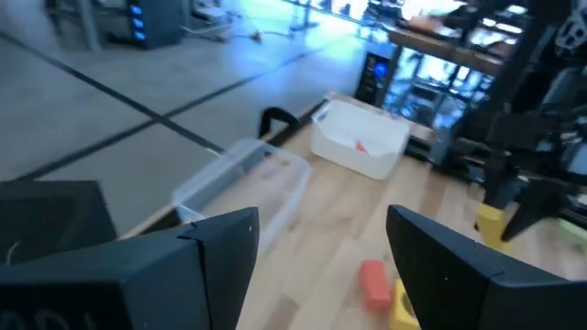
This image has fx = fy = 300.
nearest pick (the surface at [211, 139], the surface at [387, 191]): the surface at [387, 191]
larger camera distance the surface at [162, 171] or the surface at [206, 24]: the surface at [206, 24]
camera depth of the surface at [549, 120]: 0.9 ft
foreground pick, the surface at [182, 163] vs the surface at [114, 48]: the surface at [182, 163]
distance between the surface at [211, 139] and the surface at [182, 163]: 1.0 ft
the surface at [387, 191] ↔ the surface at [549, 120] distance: 1.2 ft
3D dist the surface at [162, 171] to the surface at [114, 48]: 7.0 ft
